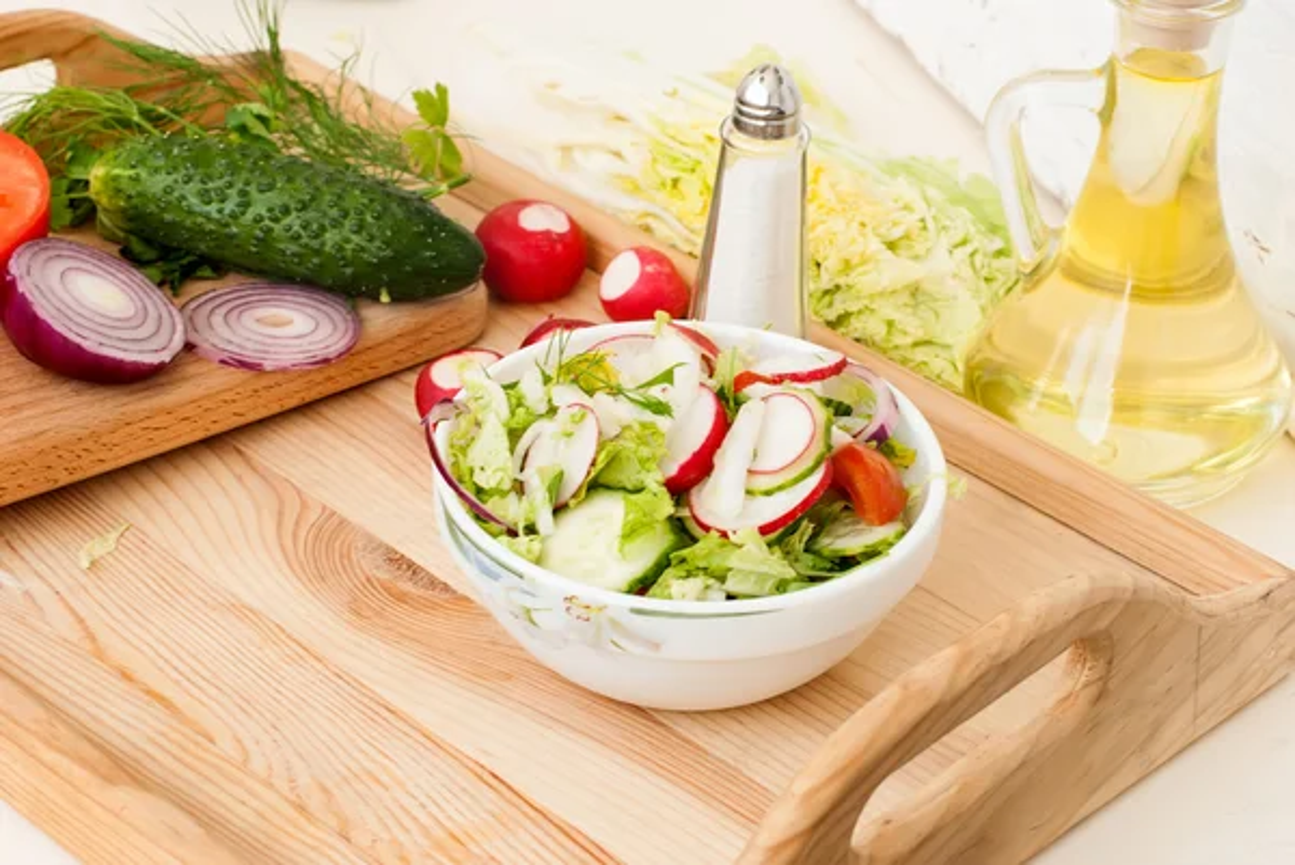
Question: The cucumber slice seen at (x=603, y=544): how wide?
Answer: The cucumber slice seen at (x=603, y=544): about 1.4 inches.

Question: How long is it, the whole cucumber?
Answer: 5.3 inches.

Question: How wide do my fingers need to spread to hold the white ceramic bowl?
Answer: About 4.7 inches, judging by the image.

